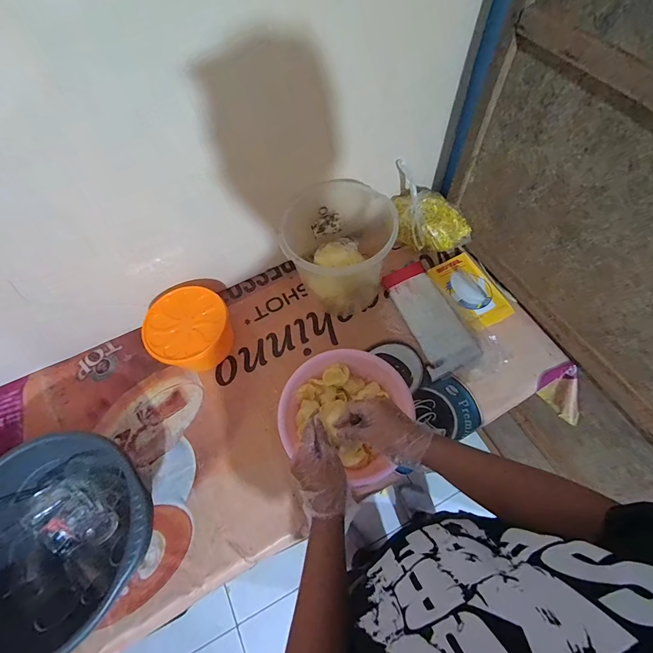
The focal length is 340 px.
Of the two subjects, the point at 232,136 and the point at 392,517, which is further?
the point at 392,517

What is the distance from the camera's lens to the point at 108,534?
0.634m

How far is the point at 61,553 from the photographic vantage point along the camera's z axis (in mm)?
654

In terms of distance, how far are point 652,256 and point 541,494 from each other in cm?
45.3

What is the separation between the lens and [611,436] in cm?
81.0

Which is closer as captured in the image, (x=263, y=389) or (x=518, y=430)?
(x=263, y=389)

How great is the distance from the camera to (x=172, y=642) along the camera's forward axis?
1.203 m

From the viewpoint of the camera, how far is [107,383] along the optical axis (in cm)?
87.0

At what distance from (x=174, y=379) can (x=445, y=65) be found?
0.956m

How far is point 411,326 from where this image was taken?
2.800 ft

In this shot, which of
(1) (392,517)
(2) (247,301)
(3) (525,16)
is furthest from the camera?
(1) (392,517)

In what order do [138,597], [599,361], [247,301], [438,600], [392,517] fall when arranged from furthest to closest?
[392,517] > [247,301] > [599,361] > [138,597] > [438,600]

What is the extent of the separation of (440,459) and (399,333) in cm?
42.2

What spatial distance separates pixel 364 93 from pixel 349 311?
20.76 inches

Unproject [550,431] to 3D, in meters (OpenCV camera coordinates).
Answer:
(0.654, 0.307, 1.005)

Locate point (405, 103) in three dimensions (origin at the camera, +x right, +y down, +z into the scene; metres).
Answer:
(0.189, -0.538, 0.831)

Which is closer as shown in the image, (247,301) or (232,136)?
(232,136)

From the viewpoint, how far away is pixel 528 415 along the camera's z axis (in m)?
1.071

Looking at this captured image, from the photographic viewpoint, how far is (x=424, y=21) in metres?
0.690

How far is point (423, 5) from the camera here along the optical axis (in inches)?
26.18

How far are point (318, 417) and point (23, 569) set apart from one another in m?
0.640

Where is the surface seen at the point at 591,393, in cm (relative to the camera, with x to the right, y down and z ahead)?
(61.4, 15.6, 79.8)

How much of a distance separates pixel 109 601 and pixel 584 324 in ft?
3.259
